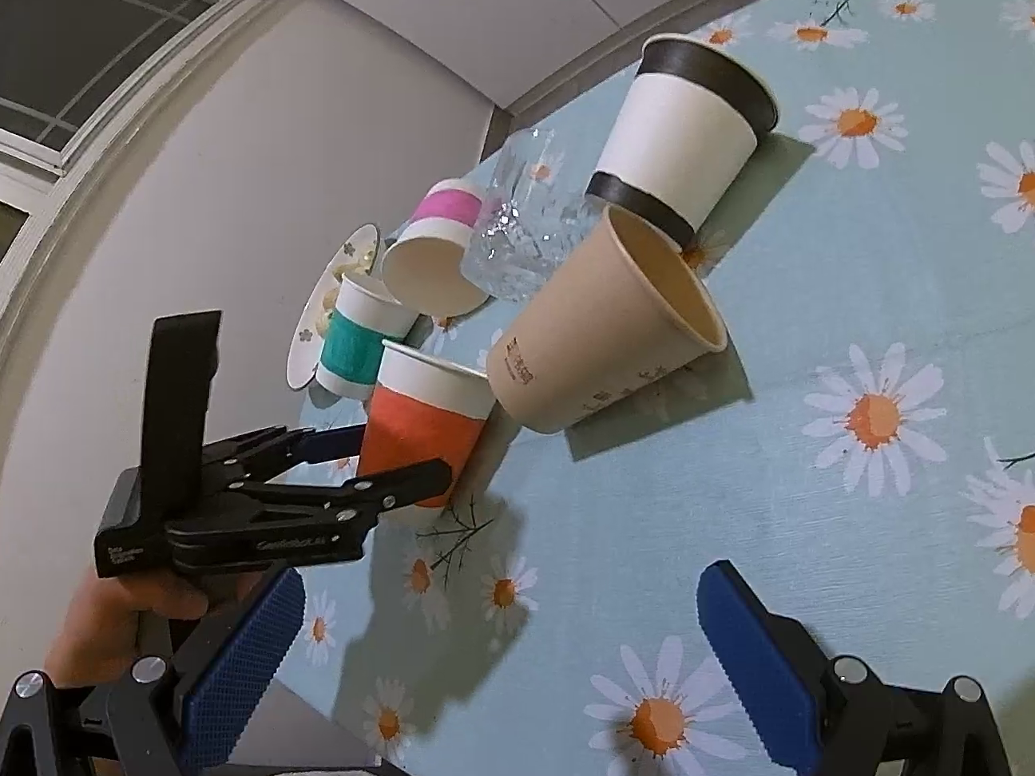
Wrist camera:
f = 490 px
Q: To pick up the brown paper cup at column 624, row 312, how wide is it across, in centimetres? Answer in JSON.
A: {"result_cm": 5.6}
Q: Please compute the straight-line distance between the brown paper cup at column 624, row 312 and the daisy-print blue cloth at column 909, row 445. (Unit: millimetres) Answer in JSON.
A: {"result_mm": 109}
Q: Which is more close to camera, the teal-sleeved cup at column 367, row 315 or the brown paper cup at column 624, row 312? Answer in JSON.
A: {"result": "brown paper cup"}
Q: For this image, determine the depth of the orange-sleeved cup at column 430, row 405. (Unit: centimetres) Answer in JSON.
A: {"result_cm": 24.4}
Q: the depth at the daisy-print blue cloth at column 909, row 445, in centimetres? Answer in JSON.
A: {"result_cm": 11.8}
